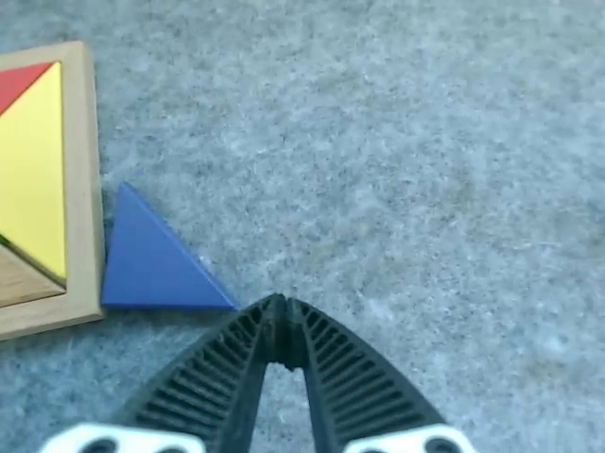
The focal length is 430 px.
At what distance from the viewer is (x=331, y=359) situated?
0.099 meters

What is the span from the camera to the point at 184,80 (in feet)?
0.613

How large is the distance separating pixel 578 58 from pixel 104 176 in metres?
0.211

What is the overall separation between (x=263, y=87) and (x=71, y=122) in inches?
3.12

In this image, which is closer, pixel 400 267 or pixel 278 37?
pixel 400 267

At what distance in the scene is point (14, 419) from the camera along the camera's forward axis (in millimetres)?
143

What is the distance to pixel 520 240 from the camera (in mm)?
163

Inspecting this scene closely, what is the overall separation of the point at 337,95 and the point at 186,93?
6.5cm

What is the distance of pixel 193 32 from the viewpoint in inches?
7.71

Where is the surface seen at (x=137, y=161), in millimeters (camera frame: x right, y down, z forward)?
(-72, -26, 174)

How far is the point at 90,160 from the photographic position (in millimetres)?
169

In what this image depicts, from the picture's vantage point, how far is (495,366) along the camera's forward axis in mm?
148

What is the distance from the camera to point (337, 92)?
185 mm

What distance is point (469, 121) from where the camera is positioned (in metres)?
0.180

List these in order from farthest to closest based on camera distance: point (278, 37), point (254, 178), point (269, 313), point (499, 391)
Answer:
point (278, 37) > point (254, 178) > point (499, 391) > point (269, 313)

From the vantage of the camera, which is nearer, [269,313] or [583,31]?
[269,313]

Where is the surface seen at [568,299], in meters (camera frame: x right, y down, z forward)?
(0.092, 0.027, 0.155)

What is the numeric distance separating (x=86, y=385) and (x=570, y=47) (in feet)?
0.790

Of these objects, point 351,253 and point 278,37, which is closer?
point 351,253

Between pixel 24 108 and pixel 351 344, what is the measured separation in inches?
6.52

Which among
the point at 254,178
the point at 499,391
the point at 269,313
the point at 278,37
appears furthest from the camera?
the point at 278,37

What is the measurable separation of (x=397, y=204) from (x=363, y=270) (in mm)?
30

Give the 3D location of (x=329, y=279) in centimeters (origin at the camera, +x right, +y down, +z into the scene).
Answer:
(0.6, 2.0, 15.8)
